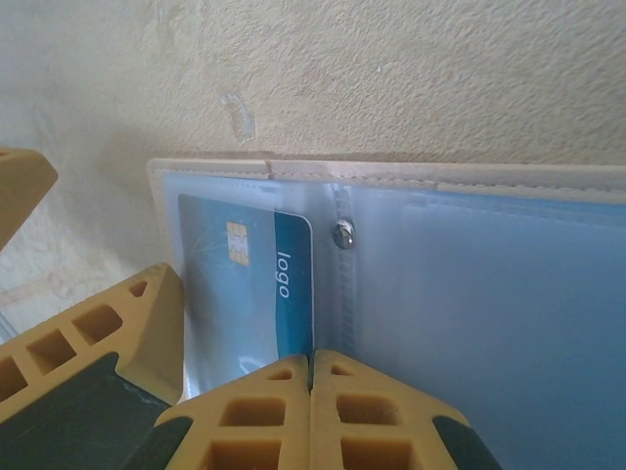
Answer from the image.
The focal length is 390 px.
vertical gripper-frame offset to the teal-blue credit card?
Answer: Up by 0.017 meters.
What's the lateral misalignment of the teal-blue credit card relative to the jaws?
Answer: Left by 0.018 meters.
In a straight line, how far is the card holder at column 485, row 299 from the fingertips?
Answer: 0.045 meters.
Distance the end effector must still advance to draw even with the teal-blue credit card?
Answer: 0.025 meters.
